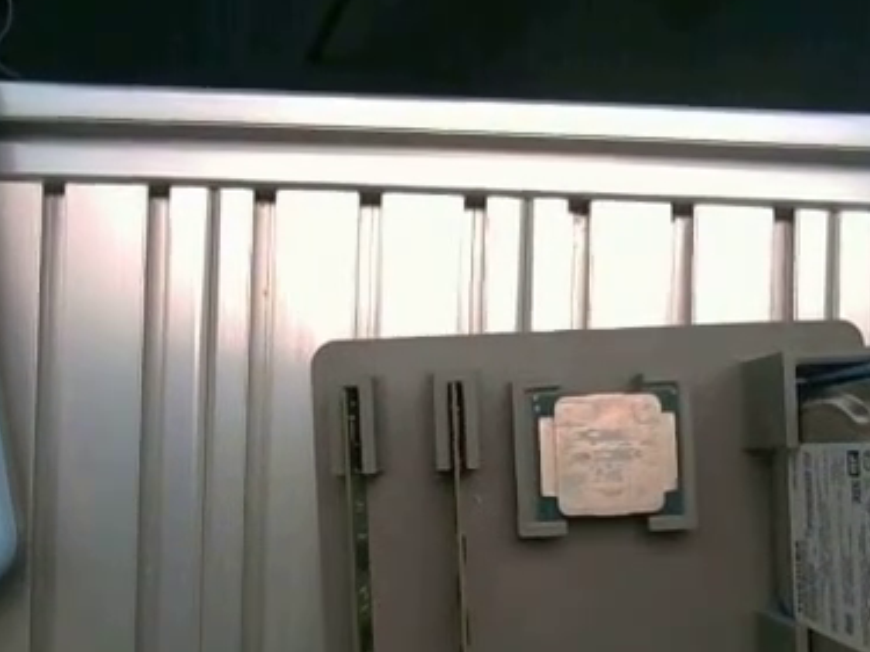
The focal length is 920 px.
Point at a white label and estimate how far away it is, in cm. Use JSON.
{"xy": [841, 481], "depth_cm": 27.6}
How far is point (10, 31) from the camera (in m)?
1.145
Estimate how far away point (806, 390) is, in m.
0.305
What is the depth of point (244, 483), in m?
0.345
